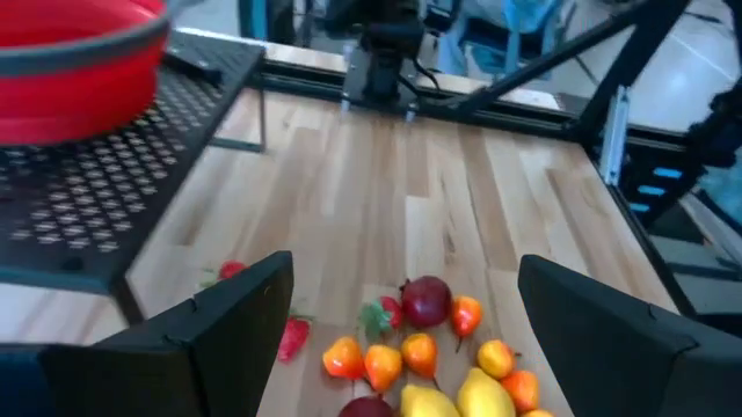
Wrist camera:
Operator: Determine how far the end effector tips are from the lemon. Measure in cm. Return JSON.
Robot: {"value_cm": 23.6}
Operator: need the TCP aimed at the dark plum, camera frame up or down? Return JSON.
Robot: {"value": "down"}
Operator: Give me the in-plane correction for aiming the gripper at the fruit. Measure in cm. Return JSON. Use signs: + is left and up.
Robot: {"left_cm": -3.3, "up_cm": -16.6}
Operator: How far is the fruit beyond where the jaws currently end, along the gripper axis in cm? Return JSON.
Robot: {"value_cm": 17.0}
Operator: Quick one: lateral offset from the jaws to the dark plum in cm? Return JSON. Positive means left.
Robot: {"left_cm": -4.0}
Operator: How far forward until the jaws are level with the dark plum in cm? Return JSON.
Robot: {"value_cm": 20.3}
